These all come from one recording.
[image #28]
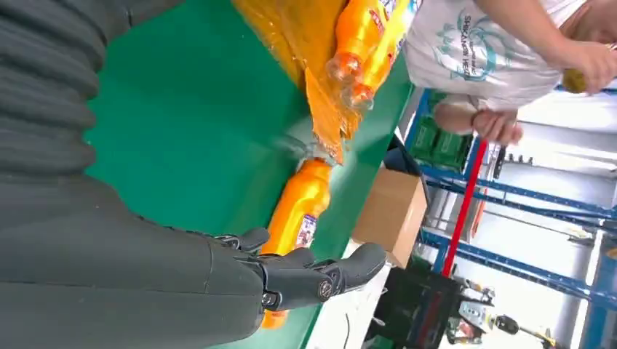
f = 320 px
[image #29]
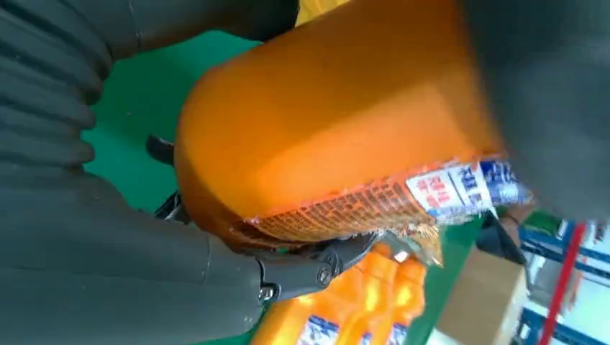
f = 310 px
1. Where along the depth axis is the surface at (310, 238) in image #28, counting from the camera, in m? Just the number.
0.510
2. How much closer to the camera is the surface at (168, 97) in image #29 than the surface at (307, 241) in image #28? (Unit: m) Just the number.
0.292
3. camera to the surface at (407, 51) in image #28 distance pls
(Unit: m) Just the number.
0.829
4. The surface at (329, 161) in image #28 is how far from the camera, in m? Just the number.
0.537
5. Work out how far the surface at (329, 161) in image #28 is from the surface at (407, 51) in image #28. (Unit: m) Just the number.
0.480
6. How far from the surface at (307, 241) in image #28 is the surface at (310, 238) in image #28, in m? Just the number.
0.010
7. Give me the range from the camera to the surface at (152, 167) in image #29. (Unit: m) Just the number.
0.211
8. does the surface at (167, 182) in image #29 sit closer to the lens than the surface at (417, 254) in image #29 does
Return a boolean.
true
